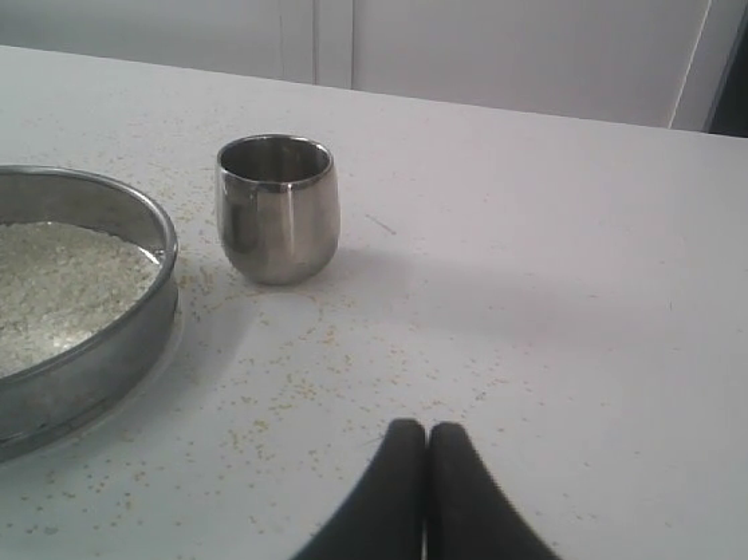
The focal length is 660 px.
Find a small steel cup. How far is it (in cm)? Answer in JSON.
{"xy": [278, 206], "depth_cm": 36.9}
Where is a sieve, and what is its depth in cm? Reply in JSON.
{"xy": [94, 363], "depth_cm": 29.9}
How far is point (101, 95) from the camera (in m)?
0.638
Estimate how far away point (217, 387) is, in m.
0.340
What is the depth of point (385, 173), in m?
0.555
